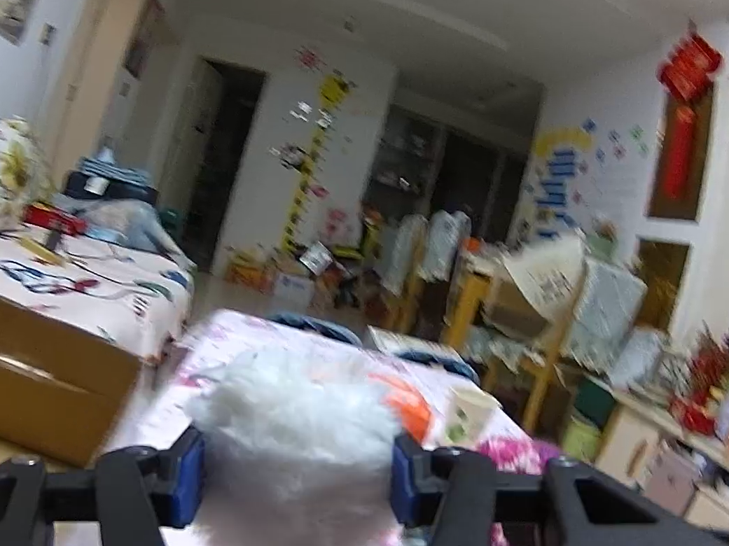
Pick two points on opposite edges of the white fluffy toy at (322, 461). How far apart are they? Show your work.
Physical span ~ 4.3 cm
Opposite edges: (206, 457), (390, 464)
Apparent span = sqrt((390 - 206)**2 + (464 - 457)**2) = 184 px
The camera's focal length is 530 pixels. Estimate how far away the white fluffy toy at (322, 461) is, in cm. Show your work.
Depth = focal length * physical span / apparent span = 530 * 4.3 / 184 = 12.4 cm
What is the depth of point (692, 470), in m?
0.98
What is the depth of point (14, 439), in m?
0.26
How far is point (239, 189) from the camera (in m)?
3.55
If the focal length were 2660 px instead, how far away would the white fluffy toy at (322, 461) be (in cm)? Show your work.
Depth = focal length * physical span / apparent span = 2660 * 4.3 / 184 = 62.2 cm
